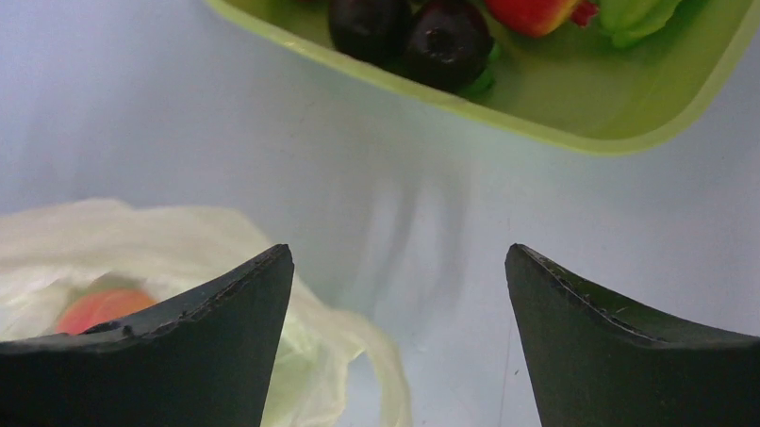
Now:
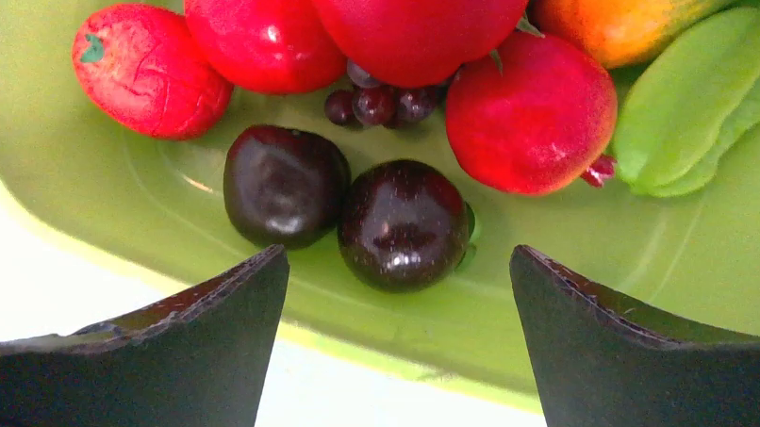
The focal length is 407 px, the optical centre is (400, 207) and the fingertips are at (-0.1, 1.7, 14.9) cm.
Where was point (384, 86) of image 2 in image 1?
out of view
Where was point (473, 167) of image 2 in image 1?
[495, 5]
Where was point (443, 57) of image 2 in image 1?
out of view
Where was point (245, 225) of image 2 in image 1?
[338, 29]
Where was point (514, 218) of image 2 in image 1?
[523, 66]
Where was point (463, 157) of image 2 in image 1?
out of view
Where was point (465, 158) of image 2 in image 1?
out of view
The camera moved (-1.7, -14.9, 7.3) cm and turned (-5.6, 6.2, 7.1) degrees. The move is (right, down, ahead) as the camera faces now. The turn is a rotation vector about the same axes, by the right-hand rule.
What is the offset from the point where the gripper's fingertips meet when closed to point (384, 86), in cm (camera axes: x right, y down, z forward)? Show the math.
Same point in image 1: out of view, so can't triangulate
Depth by eye ~ 19.5 cm
Right of the camera = (x - centre x) * depth / focal length = (384 - 400) * 19.5 / 407 = -0.8 cm
Down from the camera = (y - centre y) * depth / focal length = (86 - 207) * 19.5 / 407 = -5.8 cm
Offset = (right, down, depth) - fingertips = (-0.8, -5.8, 19.5) - (-0.1, 1.7, 14.9) = (-0.7, -7.5, 4.6) cm
Between the fingers? no
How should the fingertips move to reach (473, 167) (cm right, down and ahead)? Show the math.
Same point in image 1: (495, 5)
Lens distortion: small
Corrected for the turn = (495, 5) rotated by (5.6, -6.2, -7.1) degrees = (425, -51)
Parallax in y = -51 - 167 = -218 px
Pixels from centre = -51 - 207 = -258 px
Depth = (focal length * move down - pixels from centre * move ahead) / parallax = (407 * (-14.9) - (-258) * 7.3) / (-218) = (-6064.3 - (-1883.4)) / (-218) = -4180.9 / (-218) = 19.2 cm
Right of the camera = (x - centre x) * depth / focal length = (473 - 400) * 19.2 / 407 = 3.4 cm
Down from the camera = (y - centre y) * depth / focal length = (167 - 207) * 19.2 / 407 = -1.9 cm
Offset = (right, down, depth) - fingertips = (3.4, -1.9, 19.2) - (-0.1, 1.7, 14.9) = (3.5, -3.6, 4.3) cm
Between the fingers? no
